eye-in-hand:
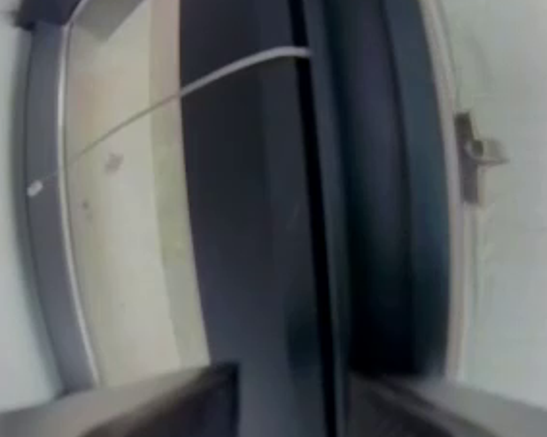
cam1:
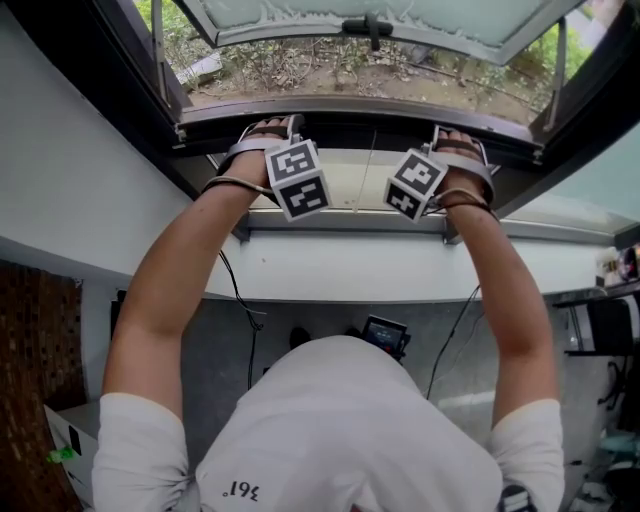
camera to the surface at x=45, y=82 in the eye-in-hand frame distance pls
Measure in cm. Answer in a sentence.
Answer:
The depth of the surface at x=45, y=82 in the eye-in-hand frame is 52.1 cm.
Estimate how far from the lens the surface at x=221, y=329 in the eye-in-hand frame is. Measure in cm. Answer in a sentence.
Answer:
The camera is separated from the surface at x=221, y=329 in the eye-in-hand frame by 14.3 cm.
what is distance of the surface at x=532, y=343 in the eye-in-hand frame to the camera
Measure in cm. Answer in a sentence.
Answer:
Along the camera's viewing axis, the surface at x=532, y=343 in the eye-in-hand frame is 26.7 cm out.
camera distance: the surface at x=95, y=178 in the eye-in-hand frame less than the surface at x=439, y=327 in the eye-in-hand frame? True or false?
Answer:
False.
